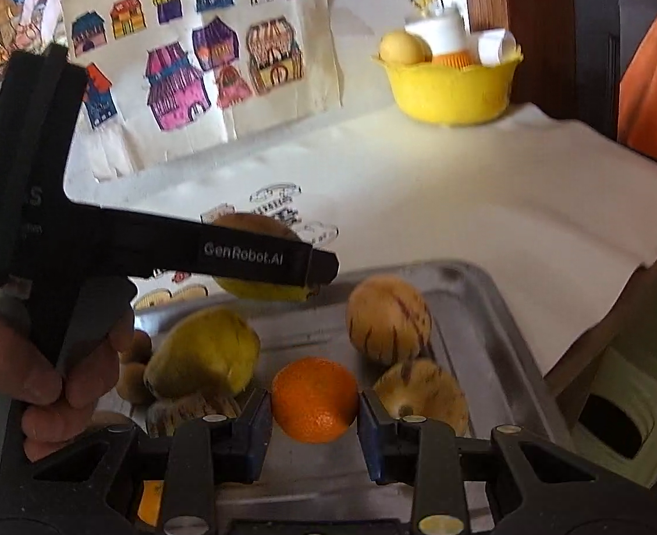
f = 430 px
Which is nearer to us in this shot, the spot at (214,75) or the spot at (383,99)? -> The spot at (214,75).
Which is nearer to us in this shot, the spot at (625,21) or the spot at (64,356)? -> The spot at (64,356).
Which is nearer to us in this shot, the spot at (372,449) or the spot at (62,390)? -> The spot at (372,449).
